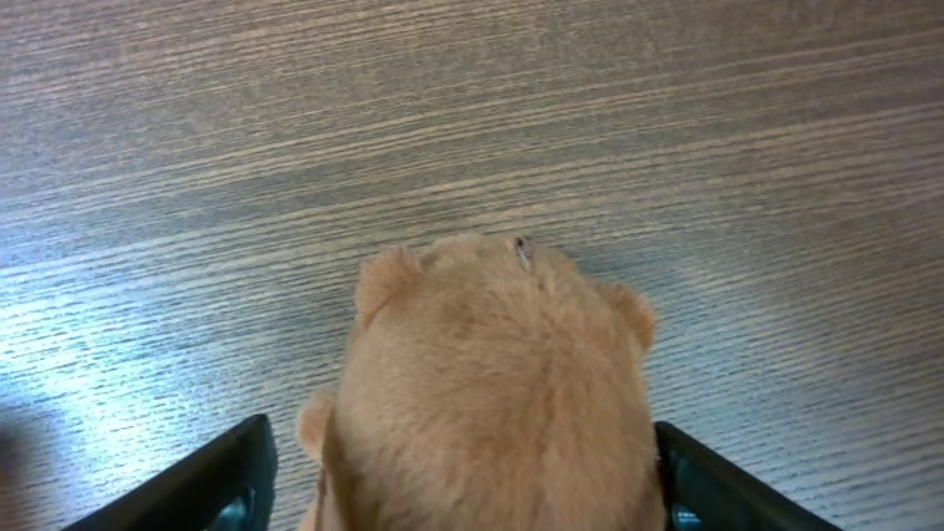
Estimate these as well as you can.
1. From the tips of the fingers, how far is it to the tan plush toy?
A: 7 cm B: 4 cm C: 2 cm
C: 2 cm
